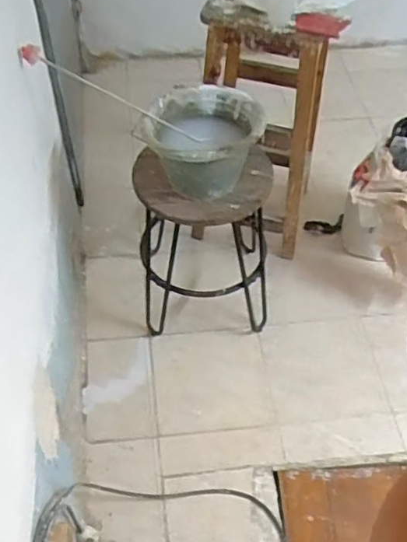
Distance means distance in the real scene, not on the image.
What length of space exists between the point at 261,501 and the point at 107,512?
34.4cm

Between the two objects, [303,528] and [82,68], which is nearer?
[303,528]

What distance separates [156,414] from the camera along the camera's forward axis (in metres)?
1.41

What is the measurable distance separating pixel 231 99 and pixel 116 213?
668mm

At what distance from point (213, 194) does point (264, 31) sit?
34.0 centimetres

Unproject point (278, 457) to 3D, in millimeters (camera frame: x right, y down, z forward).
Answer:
(179, 443, 1343)

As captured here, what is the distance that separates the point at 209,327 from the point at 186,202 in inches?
17.05

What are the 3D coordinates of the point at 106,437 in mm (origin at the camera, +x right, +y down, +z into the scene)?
(-233, 399, 1361)

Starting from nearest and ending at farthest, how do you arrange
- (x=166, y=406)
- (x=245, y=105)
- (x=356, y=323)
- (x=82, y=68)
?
(x=245, y=105) → (x=166, y=406) → (x=356, y=323) → (x=82, y=68)

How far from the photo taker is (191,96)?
125.1 cm

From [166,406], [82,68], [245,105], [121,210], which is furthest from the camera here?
[82,68]

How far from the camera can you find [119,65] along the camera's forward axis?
2.18 m

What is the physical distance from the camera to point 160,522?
1.23 meters

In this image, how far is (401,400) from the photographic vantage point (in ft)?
4.78

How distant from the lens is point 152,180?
4.124ft

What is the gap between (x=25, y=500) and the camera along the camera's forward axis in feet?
2.77

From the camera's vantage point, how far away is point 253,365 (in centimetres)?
149.2

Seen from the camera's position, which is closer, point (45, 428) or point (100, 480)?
point (45, 428)

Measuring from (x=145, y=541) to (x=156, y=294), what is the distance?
62.4cm

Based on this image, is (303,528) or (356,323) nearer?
(303,528)

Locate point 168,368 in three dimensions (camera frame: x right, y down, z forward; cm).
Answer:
(-9.1, 25.4, 148.2)

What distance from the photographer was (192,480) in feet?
4.26

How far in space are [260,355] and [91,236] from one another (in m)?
0.63
